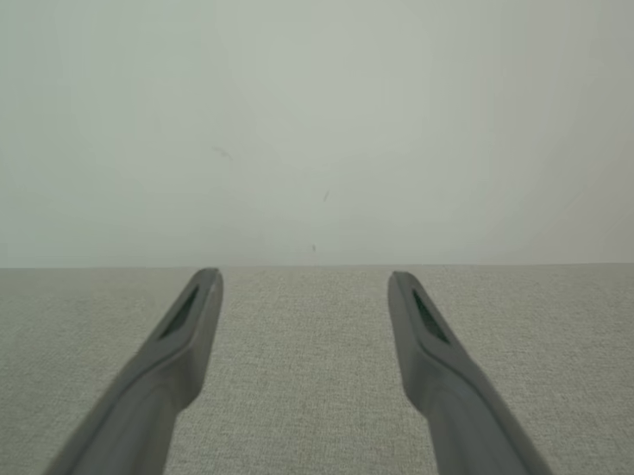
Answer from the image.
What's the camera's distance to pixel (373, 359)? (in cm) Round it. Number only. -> 29
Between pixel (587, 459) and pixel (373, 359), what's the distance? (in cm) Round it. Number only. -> 13
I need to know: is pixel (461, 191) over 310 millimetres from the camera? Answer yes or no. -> yes
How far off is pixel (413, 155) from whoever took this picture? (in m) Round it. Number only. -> 0.63
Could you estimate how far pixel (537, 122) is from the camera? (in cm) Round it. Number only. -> 59
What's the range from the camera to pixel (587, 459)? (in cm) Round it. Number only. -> 21
